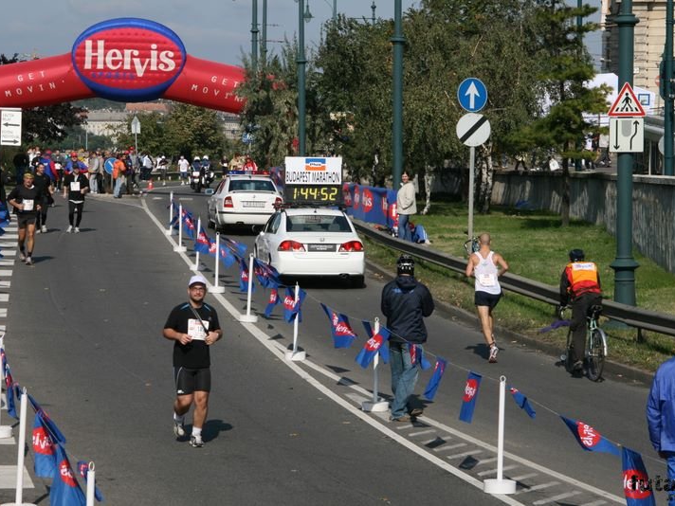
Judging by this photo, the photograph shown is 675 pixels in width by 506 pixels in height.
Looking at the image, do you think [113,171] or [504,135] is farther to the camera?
[113,171]

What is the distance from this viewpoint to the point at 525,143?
122 ft

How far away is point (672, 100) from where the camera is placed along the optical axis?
122ft

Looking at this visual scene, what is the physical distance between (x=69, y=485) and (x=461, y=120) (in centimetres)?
1572

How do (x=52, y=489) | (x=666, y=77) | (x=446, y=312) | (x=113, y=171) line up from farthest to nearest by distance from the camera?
(x=113, y=171) → (x=666, y=77) → (x=446, y=312) → (x=52, y=489)

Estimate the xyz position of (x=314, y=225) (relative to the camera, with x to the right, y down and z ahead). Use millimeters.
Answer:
(-421, -507, 24844)

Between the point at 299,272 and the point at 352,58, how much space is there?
2737cm

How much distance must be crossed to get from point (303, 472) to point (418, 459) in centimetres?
117

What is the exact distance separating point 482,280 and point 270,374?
3.38 m

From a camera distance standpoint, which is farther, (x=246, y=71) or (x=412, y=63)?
(x=246, y=71)

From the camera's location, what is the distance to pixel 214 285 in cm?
2388

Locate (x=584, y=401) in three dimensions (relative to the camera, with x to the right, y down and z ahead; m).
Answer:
(2.64, 1.59, 14.64)

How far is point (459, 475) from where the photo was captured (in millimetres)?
11093

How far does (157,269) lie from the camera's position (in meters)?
26.4

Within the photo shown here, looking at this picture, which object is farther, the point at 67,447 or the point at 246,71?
the point at 246,71

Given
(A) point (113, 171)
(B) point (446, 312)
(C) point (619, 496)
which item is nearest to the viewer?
(C) point (619, 496)

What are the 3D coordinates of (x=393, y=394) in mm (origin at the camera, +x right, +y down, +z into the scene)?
(558, 1402, 13554)

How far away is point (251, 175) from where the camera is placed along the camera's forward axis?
35.0m

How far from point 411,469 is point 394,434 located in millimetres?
1551

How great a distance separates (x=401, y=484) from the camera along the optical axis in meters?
10.7

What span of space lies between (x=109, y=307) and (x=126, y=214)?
64.7 ft

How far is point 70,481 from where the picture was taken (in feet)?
25.2

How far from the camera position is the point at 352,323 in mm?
20390
